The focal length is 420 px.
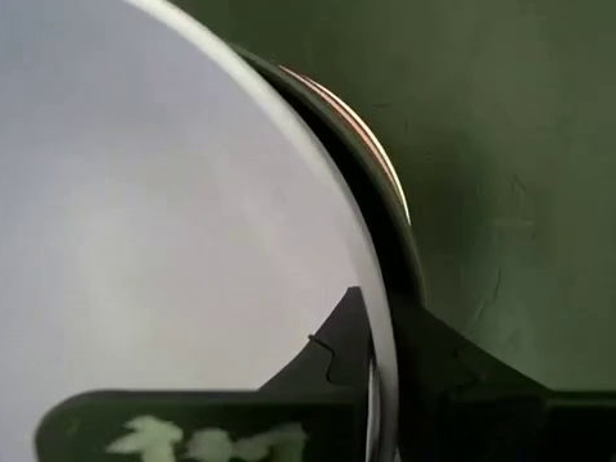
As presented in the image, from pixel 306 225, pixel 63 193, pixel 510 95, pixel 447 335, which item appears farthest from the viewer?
pixel 510 95

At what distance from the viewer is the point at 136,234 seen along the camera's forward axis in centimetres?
13.6

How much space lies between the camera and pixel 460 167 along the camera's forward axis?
216 millimetres

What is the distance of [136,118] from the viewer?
122 mm

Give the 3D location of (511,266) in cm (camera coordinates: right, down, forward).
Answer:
(11.1, 1.9, 21.9)

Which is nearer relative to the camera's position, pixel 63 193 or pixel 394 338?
pixel 394 338

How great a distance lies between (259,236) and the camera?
125 mm

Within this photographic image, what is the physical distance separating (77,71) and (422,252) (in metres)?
0.179

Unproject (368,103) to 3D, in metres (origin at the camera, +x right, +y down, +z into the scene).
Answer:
(0.033, -0.069, 0.222)

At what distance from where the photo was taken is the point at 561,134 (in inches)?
7.91

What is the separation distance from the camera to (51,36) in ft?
0.372

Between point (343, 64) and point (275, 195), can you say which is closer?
point (275, 195)

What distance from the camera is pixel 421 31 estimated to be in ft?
0.685

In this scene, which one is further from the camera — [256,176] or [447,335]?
[256,176]

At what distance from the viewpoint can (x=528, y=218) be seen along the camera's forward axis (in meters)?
0.212

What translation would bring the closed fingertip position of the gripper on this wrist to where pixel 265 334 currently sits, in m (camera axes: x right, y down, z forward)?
(-0.030, 0.013, 0.022)

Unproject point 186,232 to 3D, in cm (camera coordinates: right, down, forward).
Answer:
(-3.8, 0.1, 13.2)

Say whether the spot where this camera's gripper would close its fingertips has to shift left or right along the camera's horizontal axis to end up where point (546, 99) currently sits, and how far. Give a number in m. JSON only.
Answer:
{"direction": "right", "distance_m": 0.103}

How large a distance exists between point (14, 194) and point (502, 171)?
21.0 centimetres

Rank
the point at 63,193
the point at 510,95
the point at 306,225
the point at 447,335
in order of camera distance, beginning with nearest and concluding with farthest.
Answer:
the point at 447,335 < the point at 306,225 < the point at 63,193 < the point at 510,95

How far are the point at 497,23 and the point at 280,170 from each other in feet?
0.523

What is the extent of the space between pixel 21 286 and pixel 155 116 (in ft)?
0.255

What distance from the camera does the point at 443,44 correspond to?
0.207 metres

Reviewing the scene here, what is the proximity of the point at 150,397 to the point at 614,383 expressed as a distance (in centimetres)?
26.6

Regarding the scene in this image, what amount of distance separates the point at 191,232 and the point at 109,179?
0.031m

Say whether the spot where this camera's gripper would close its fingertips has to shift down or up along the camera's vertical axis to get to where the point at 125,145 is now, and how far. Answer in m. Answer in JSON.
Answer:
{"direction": "up", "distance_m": 0.045}

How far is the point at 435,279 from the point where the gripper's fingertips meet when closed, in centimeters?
13.5
